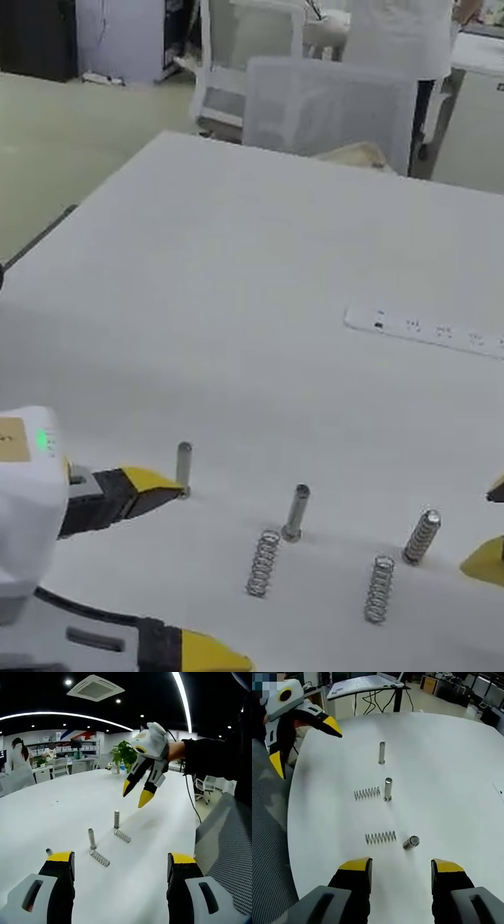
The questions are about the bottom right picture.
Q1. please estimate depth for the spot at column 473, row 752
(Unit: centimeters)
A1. 35.0 centimeters from the camera.

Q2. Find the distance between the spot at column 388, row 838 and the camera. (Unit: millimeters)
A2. Depth: 218 millimeters.

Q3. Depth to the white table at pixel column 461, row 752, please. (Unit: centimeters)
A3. The white table at pixel column 461, row 752 sits about 34.2 centimeters away.

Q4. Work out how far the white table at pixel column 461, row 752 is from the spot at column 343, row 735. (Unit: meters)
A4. 0.393 meters or so.

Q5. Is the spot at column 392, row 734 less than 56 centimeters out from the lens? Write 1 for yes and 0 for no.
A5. 1

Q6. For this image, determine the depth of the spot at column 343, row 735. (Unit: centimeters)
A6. 38.2 centimeters from the camera.

